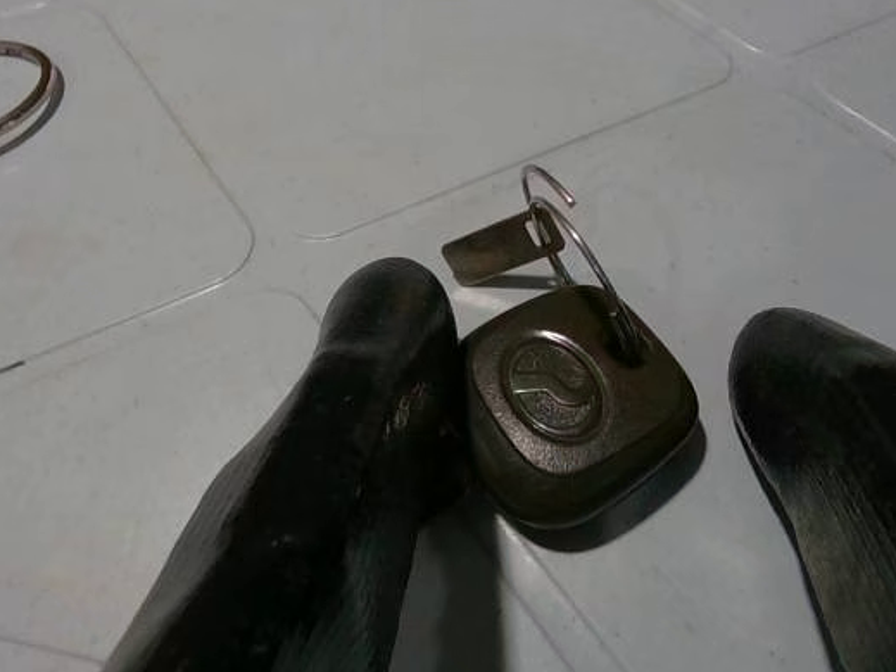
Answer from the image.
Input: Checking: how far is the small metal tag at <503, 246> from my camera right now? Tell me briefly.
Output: Around 12.3 centimeters.
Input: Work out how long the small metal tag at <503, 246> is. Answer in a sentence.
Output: It measures roughly 2.0 centimeters.
